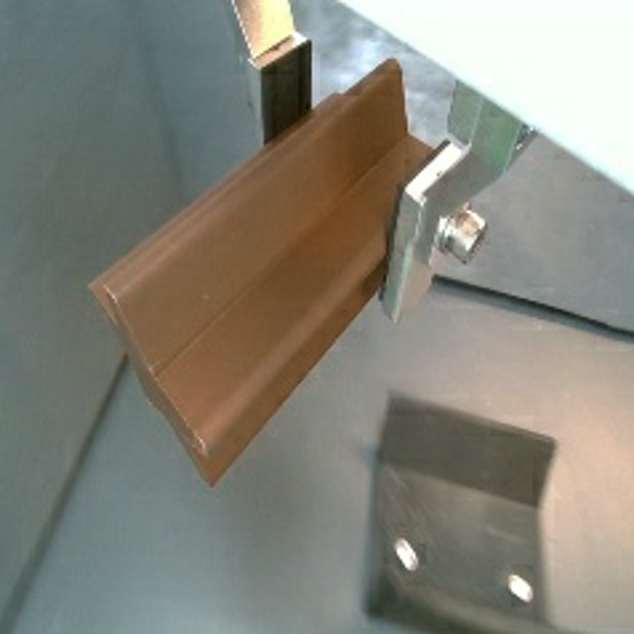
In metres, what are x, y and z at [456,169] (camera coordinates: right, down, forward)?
(0.039, -0.031, 0.117)

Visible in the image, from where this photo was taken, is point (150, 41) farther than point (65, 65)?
Yes

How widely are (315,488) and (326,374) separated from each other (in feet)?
0.237

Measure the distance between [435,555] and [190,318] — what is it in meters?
0.234

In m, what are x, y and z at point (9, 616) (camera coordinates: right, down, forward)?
(-0.182, 0.133, 0.244)

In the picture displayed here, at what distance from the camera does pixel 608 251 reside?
1.255 feet

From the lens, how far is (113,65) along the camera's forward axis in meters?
0.353

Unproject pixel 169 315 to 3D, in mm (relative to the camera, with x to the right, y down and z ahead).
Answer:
(-41, 0, 114)

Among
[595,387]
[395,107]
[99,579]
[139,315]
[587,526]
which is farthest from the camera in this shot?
[595,387]

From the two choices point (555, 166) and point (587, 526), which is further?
point (555, 166)

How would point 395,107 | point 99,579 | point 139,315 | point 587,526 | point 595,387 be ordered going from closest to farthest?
point 139,315, point 395,107, point 99,579, point 587,526, point 595,387

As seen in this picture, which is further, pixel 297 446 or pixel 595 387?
pixel 595 387

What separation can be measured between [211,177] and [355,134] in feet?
0.897

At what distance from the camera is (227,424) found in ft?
0.360

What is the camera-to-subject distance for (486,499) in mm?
302

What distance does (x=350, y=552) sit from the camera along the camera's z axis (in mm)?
284

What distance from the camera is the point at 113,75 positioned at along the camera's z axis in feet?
1.153

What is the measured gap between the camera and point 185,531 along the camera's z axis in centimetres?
27.8

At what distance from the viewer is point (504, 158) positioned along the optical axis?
109 mm

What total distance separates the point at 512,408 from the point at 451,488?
0.282 ft

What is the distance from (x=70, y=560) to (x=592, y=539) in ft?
1.184

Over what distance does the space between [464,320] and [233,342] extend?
0.308 m

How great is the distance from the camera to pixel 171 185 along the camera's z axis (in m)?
0.389
